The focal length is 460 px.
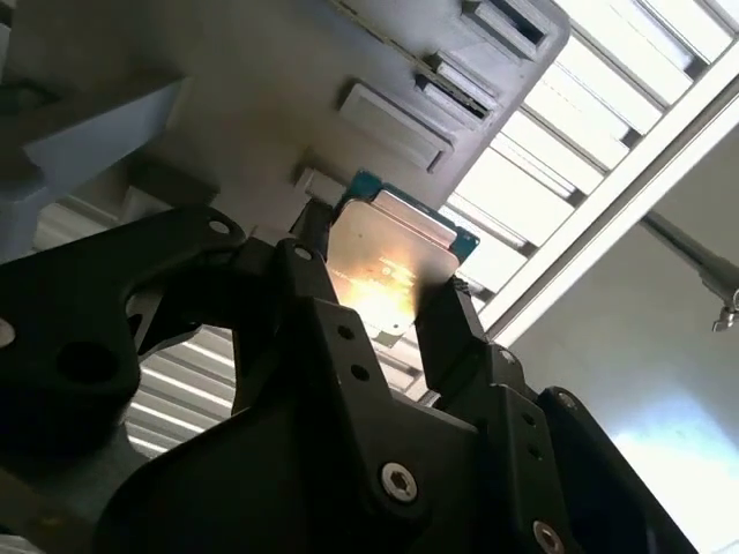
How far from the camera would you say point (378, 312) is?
0.488ft

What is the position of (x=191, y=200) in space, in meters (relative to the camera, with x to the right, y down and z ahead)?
(-0.089, -0.038, 0.227)

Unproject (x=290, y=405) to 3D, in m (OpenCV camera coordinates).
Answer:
(-0.013, 0.022, 0.077)

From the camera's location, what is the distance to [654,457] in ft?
5.723

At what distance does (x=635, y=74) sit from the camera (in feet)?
0.740

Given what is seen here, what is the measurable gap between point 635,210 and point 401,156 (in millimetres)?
142

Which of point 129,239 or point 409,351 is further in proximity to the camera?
point 409,351

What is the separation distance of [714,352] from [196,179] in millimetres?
1741

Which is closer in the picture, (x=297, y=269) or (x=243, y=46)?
(x=297, y=269)

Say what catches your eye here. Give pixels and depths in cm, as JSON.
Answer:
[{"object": "cpu", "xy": [393, 247], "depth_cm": 13.6}]

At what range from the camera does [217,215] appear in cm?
10.9

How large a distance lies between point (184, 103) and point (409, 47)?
0.112m

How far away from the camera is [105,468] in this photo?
6.0 cm

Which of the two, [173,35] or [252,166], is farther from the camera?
[252,166]

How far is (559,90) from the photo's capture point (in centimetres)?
22.9

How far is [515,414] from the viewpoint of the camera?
0.090 meters

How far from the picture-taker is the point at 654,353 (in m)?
1.459

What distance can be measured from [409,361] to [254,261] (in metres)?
0.234
